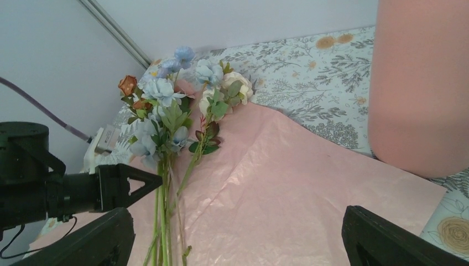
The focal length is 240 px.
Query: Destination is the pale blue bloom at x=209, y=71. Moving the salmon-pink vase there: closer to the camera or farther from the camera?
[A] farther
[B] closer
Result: [A]
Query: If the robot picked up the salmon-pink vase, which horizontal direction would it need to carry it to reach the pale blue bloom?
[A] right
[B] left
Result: [B]
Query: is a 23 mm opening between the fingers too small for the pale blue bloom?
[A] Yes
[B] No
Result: [A]
